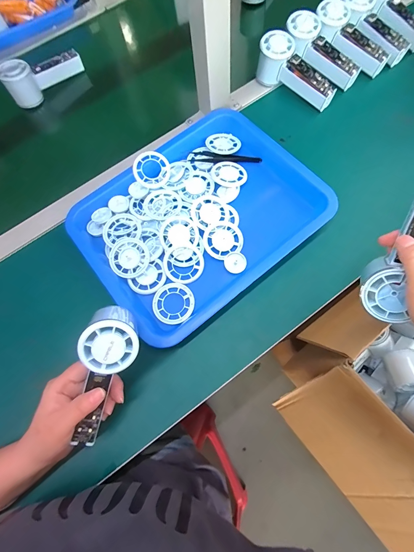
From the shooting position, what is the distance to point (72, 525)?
23.7cm

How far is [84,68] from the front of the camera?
56.9 cm

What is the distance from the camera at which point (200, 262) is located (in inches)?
15.71

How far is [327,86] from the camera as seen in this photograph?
457 mm

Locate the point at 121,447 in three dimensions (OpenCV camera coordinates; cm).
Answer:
(-10.5, 21.0, 33.9)

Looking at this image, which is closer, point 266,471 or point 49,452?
point 49,452

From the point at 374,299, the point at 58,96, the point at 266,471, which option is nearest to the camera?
the point at 374,299

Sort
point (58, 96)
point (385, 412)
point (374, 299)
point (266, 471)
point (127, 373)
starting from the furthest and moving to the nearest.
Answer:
point (266, 471) → point (58, 96) → point (127, 373) → point (385, 412) → point (374, 299)

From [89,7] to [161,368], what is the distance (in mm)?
813

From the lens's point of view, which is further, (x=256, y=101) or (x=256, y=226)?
(x=256, y=101)

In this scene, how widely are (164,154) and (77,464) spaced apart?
44.6 centimetres

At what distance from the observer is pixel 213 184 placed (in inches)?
17.10

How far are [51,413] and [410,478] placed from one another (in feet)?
1.31

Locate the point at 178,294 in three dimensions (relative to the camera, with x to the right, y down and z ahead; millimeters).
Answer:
(-40, 26, 391)

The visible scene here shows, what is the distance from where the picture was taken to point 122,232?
16.70 inches

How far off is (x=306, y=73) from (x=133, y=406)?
577 mm

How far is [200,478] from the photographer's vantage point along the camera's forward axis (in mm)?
447

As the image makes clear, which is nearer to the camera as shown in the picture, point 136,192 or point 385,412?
point 385,412

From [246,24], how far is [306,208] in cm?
53.6

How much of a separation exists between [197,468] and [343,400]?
27.5 centimetres

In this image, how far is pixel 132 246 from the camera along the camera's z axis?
407mm

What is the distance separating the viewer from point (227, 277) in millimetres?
394

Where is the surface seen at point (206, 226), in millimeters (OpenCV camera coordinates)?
(-1, -73, 410)
